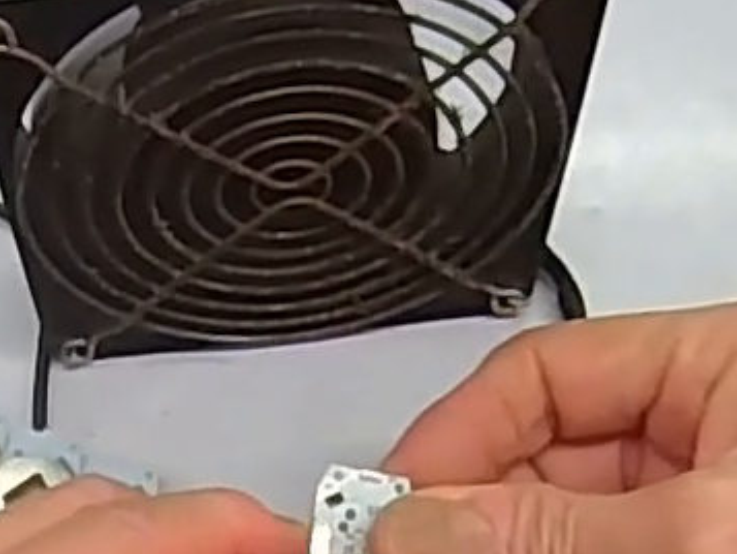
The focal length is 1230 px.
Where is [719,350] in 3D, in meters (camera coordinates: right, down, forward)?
(0.059, 0.012, 0.221)

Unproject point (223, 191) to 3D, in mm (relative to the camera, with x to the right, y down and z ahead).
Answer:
(-30, -18, 253)

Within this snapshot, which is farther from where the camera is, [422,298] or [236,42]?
[422,298]

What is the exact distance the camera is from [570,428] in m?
0.234

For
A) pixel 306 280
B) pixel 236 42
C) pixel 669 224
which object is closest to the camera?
pixel 236 42

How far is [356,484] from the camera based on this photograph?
221 millimetres

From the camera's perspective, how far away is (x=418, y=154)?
0.254 metres

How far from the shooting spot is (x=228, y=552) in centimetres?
19.4

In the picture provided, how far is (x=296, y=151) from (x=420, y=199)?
0.110 ft

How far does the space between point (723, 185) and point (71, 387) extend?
0.180 meters

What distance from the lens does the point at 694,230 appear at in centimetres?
33.4

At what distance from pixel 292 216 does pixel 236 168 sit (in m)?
0.020

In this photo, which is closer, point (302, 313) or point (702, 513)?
point (702, 513)

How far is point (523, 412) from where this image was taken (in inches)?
9.05

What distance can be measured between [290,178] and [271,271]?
32 millimetres

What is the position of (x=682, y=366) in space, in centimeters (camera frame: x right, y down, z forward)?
(5.3, 1.5, 22.3)

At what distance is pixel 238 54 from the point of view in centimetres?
22.1

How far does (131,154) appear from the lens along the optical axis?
239 millimetres

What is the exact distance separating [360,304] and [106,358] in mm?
63

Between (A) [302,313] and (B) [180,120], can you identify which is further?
(A) [302,313]

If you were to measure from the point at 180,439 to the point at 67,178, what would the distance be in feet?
0.246

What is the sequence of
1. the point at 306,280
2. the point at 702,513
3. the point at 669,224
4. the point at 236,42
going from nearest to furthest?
1. the point at 702,513
2. the point at 236,42
3. the point at 306,280
4. the point at 669,224

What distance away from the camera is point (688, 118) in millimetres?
359
